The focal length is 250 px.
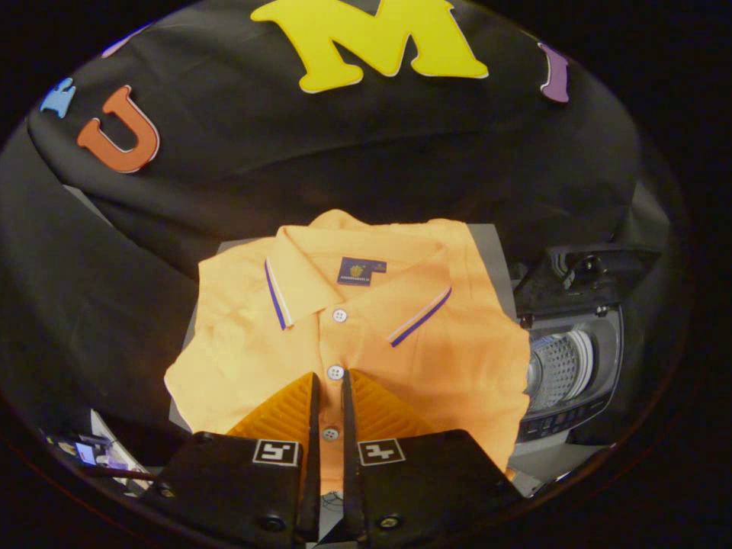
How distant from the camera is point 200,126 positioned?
0.331m

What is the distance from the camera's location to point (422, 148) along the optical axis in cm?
45.5

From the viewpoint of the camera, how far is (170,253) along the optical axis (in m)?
0.725

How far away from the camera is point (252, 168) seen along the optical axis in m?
0.466

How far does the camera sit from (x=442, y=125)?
395 mm

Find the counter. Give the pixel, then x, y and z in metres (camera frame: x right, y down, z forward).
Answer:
[487, 244], at (0.129, -0.037, 0.240)

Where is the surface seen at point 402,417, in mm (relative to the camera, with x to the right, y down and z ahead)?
(18, 70, 91)

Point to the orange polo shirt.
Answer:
(350, 336)

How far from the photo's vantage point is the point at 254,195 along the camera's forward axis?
0.547 meters

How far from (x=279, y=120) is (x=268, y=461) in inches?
20.57

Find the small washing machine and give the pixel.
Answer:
[568, 366]

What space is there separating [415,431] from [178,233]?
0.873m

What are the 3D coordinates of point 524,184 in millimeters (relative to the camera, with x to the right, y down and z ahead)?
(439, -279, 540)

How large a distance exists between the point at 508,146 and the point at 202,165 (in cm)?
69.9

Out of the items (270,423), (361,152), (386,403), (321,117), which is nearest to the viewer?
(270,423)

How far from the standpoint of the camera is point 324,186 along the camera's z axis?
21.50 inches

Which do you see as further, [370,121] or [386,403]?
[370,121]

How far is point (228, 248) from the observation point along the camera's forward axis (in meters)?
0.313

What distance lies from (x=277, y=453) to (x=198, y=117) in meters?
0.570
